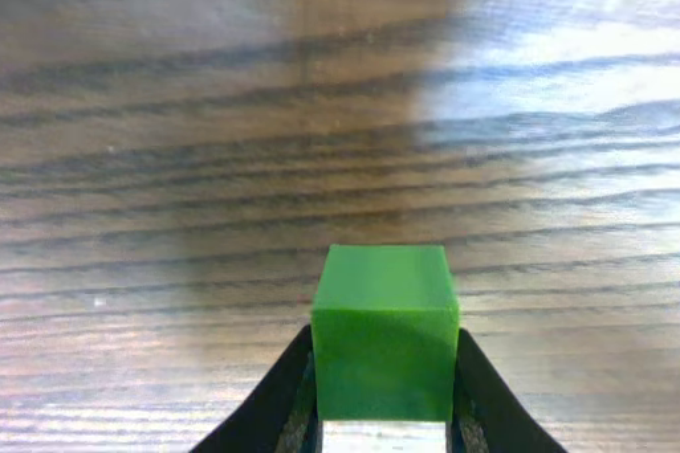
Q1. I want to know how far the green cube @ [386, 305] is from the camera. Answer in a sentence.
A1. The green cube @ [386, 305] appears at a camera distance of 2.9 in.

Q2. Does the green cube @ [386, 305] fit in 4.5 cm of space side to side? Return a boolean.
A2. true

